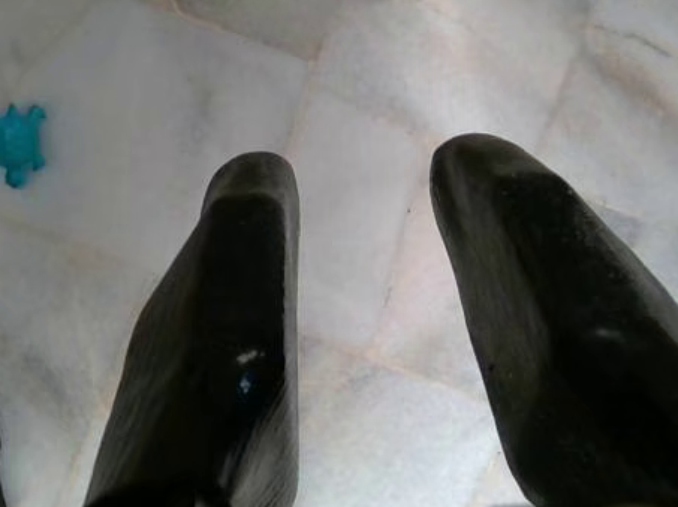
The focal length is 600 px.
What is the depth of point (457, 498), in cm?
62.8
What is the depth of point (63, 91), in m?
0.680
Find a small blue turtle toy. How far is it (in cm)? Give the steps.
Position in the image: (12, 142)
Endpoints: (11, 103), (11, 187)
Size in the image = 187 - 103 = 84 px
Real size ≈ 9.2 cm
Depth = focal length * real size / size in the image = 600 * 9.2 / 84 = 65.7 cm
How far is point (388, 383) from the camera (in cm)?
64.3
